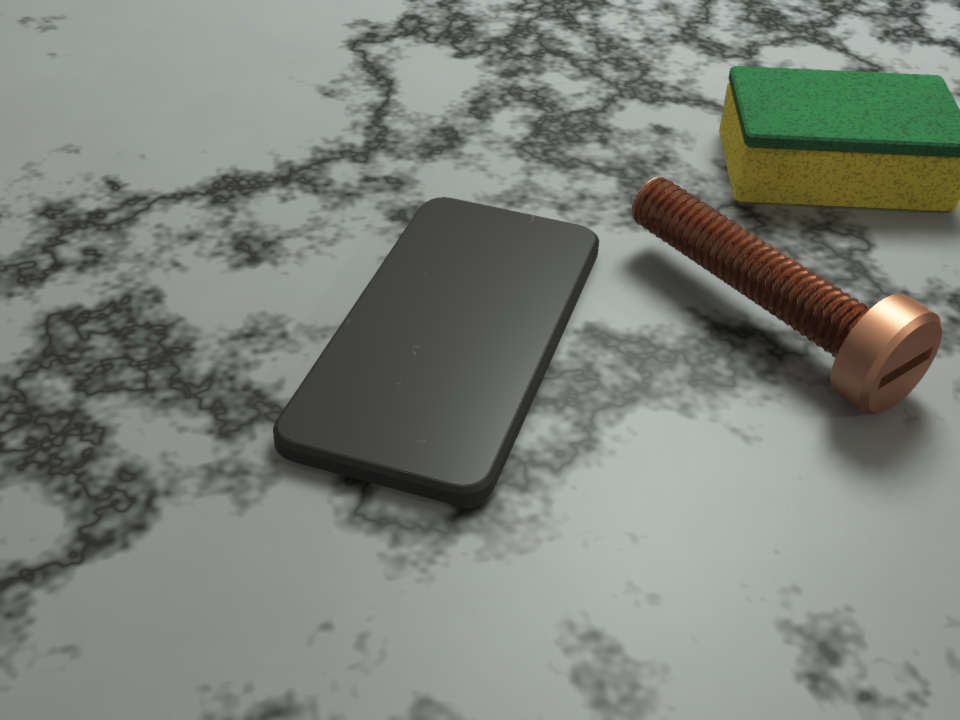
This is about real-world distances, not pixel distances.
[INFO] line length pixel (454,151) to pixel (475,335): 13.1 centimetres
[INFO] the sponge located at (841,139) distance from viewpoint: 46.6 centimetres
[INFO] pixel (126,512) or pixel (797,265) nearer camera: pixel (126,512)
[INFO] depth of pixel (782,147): 46.9 centimetres
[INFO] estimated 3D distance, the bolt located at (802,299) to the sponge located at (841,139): 9.7 centimetres
